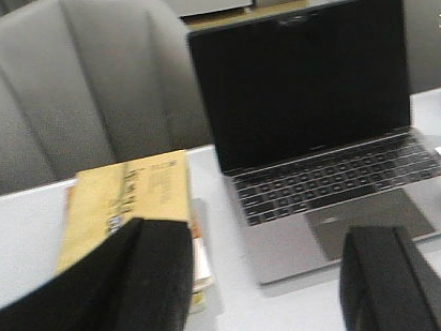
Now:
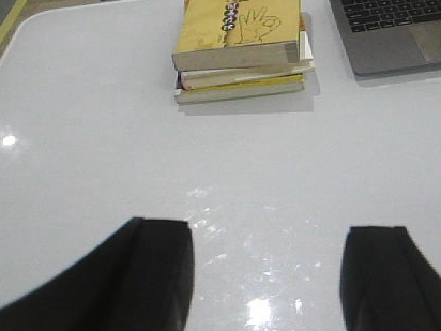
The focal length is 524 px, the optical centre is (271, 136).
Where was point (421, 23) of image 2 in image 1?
[316, 208]
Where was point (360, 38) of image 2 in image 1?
[258, 233]
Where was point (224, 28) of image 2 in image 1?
hidden
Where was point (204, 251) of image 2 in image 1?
out of view
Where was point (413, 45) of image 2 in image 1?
[312, 239]
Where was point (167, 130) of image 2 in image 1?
out of view
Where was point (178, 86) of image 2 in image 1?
hidden
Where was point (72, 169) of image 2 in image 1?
out of view
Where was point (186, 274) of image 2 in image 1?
on the gripper
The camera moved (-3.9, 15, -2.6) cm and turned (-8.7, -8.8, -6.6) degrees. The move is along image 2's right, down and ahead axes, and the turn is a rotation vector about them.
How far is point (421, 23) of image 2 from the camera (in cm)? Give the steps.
In image 1: (316, 208)
Lens distortion: small
Without the rotation = (316, 208) rotated by (8.7, 8.8, 6.6) degrees = (394, 138)
Disparity in y = 138 - 23 = 115 px
Pixels from centre = 138 - 136 = 2 px
Depth = (focal length * move down - pixels from centre * move ahead) / disparity = (524 * 15 - 2 * (-2.6)) / 115 = (7860 - (-5.2)) / 115 = 7865.2 / 115 = 68.4 cm
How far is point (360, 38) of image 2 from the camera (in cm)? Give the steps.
In image 1: (258, 233)
Lens distortion: small
Without the rotation = (258, 233) rotated by (8.7, 8.8, 6.6) degrees = (332, 155)
Disparity in y = 155 - 38 = 117 px
Pixels from centre = 155 - 136 = 19 px
Depth = (focal length * move down - pixels from centre * move ahead) / disparity = (524 * 15 - 19 * (-2.6)) / 117 = (7860 - (-49.4)) / 117 = 7909.4 / 117 = 67.6 cm
